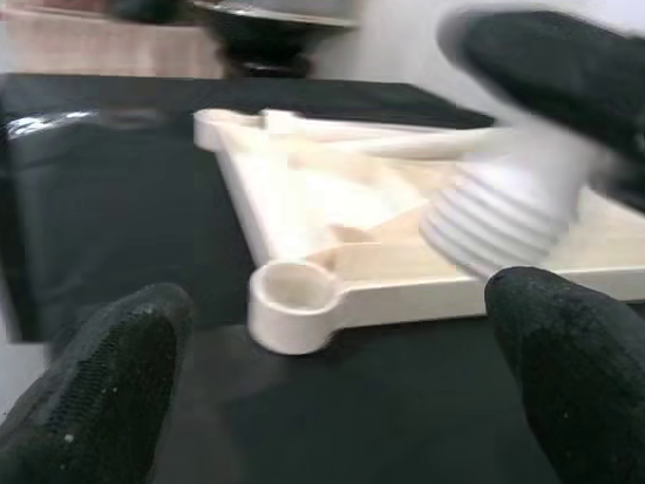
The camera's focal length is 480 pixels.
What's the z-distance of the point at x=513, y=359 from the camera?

0.091 m

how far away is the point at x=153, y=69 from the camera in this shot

1.262 m

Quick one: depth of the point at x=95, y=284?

0.362 m

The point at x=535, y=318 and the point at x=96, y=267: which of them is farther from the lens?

The point at x=96, y=267

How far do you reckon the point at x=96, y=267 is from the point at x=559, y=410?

0.375 m

